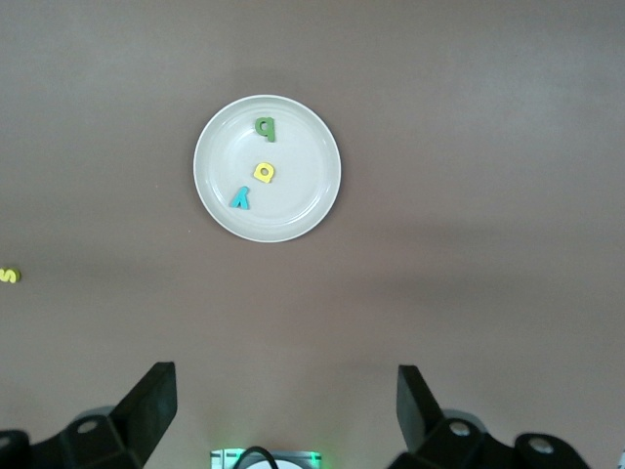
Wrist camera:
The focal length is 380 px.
Query: Locate a green letter and estimate the distance from the camera (cm). Answer "not visible" if you can't see it.
Result: (264, 127), 51.3 cm
Query: At which pixel can you see a yellow letter, and how far away, in cm? Answer "not visible" if you can't see it.
Result: (264, 173), 53.1 cm
